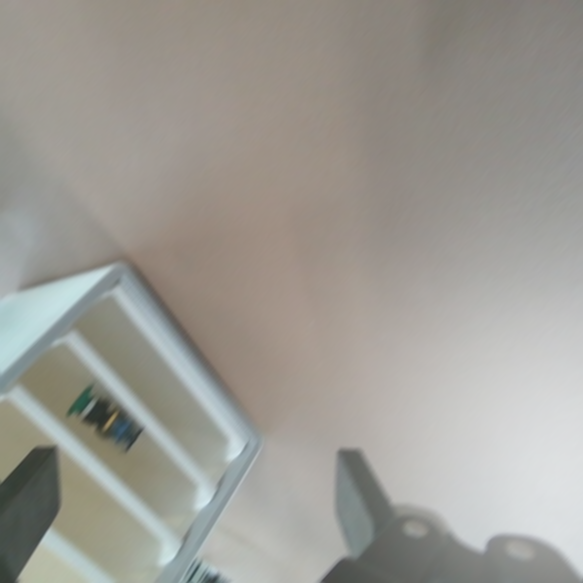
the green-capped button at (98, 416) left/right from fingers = 129mm to the left
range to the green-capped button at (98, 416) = 506mm
